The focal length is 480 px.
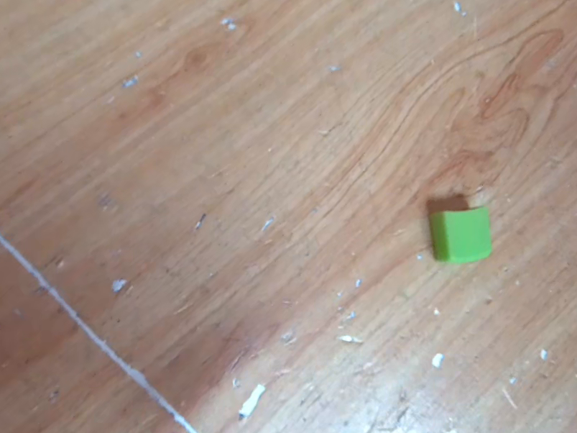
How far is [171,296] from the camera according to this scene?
0.447 ft

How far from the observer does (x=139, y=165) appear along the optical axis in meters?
0.14

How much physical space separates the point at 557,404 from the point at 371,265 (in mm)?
91

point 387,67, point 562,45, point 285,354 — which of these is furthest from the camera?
point 562,45

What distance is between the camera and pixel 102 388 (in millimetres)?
126

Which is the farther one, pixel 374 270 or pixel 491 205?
pixel 491 205

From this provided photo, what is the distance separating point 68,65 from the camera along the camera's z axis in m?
0.13

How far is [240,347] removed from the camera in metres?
0.14

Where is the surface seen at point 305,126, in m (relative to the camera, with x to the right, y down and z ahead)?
(0.004, -0.026, 0.159)

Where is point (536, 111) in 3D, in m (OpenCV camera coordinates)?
(0.091, -0.035, 0.198)

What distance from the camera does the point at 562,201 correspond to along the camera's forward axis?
0.20 metres

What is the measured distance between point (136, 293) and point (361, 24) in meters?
0.11

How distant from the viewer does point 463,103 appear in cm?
18.5

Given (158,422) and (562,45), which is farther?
(562,45)

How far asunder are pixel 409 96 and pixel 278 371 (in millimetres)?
98

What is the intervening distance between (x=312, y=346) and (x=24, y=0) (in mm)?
125

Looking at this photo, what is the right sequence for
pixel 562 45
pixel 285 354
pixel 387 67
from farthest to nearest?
pixel 562 45 → pixel 387 67 → pixel 285 354

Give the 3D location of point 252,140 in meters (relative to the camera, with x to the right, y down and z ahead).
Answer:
(-0.012, -0.021, 0.152)

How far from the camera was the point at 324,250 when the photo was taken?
15.7 centimetres

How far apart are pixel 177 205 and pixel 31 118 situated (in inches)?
1.78

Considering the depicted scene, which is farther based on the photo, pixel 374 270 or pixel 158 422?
pixel 374 270

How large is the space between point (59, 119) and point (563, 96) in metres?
0.18

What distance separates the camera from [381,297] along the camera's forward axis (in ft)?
0.53
